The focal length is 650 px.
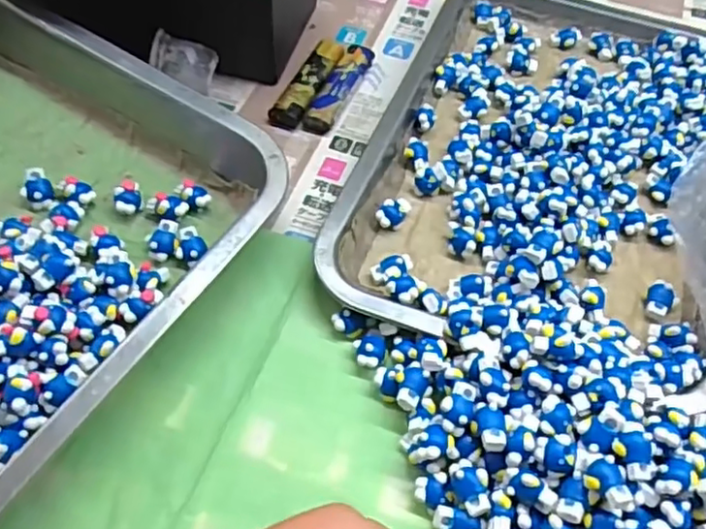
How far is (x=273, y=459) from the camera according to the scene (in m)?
0.287

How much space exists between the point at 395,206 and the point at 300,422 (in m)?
0.132

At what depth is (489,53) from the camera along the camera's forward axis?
0.454 meters

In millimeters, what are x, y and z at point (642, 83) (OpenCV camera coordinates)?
(197, -123, 434)

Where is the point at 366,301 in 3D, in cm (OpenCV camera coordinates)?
(0.6, 1.8, 31.4)

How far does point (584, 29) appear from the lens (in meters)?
0.471

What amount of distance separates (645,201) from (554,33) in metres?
0.160

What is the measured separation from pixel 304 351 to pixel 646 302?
18.3 centimetres

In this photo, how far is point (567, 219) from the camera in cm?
35.0

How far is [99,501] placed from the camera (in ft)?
0.899

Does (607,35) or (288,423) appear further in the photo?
(607,35)

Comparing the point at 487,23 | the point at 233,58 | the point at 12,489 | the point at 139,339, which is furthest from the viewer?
the point at 487,23

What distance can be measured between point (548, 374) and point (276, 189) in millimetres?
160

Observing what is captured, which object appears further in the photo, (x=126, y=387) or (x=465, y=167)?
(x=465, y=167)

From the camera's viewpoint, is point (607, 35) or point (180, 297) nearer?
point (180, 297)

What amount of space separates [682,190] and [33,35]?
1.294ft

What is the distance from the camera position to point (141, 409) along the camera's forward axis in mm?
301

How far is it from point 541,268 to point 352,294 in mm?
95

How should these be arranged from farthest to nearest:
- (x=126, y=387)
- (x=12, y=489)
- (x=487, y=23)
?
(x=487, y=23) > (x=126, y=387) > (x=12, y=489)

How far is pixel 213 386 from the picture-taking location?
0.307m

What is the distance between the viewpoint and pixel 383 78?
44.7 cm

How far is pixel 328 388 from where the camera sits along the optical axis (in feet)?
1.010

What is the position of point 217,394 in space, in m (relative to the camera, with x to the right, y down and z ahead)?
(-0.063, 0.061, 0.305)
